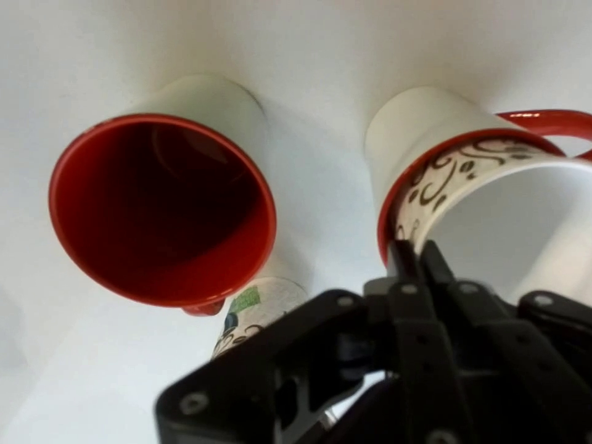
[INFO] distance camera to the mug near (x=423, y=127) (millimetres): 204
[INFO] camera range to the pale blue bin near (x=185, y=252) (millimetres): No pale blue bin visible.
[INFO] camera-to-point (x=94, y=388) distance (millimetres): 391
